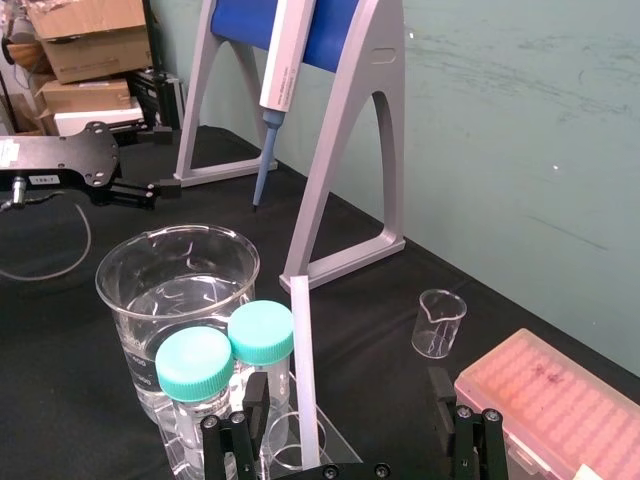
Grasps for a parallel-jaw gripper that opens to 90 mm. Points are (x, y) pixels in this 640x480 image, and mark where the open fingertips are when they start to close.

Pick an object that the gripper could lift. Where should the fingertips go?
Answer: [[401, 317], [468, 341]]

